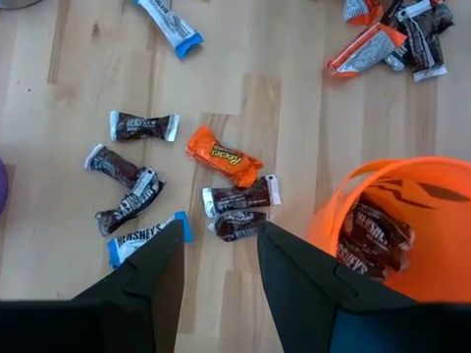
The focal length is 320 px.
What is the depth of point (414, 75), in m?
0.340
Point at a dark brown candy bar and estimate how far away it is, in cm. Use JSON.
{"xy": [130, 126], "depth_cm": 33.3}
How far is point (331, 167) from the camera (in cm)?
33.8
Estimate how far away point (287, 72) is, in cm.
34.9
